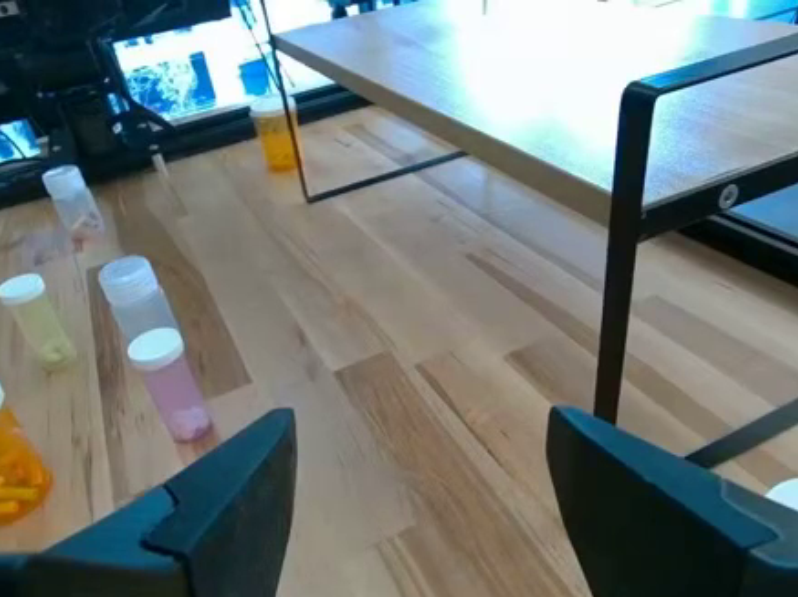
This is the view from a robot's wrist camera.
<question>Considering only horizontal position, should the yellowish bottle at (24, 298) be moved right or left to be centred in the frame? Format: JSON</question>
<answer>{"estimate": "right"}</answer>
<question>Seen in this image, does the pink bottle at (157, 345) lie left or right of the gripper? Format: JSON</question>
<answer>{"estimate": "left"}</answer>
